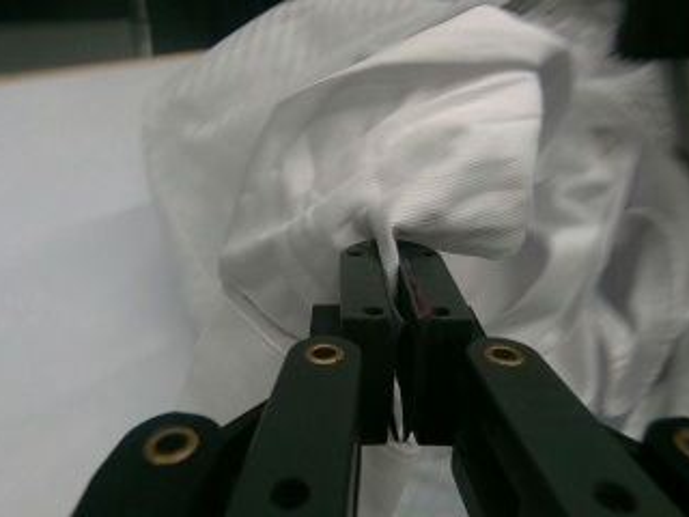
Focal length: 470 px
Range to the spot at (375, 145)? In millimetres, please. 124
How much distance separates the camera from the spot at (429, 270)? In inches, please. 3.8
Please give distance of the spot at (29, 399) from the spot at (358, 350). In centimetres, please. 15.4
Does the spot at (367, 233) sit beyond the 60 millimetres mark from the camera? Yes
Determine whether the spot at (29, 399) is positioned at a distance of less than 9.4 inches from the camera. Yes
